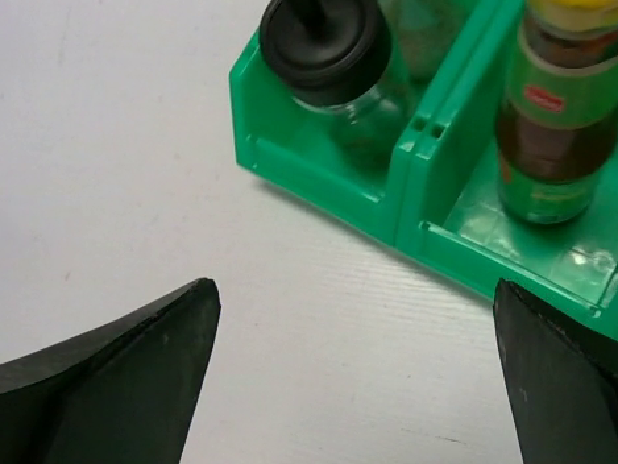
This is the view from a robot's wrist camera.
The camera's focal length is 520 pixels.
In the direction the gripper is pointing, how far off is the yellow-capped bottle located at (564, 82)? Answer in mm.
57

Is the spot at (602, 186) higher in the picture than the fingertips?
yes

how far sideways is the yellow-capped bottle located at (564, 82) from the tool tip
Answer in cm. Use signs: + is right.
6.5

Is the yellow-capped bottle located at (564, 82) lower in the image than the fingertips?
no

